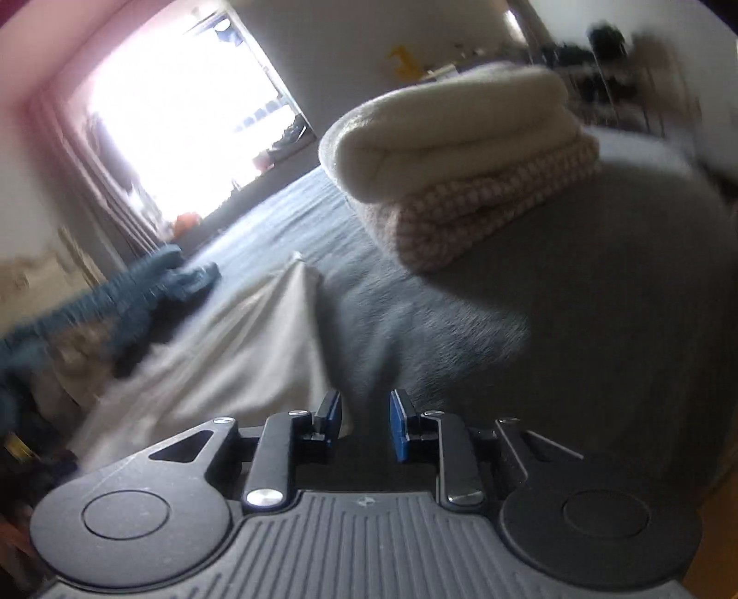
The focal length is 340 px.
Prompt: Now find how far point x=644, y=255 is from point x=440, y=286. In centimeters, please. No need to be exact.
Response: 15

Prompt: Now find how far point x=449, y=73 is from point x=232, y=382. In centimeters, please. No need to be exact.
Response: 177

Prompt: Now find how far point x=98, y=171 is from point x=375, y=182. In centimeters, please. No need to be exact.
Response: 270

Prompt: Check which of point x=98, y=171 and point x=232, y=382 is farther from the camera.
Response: point x=98, y=171

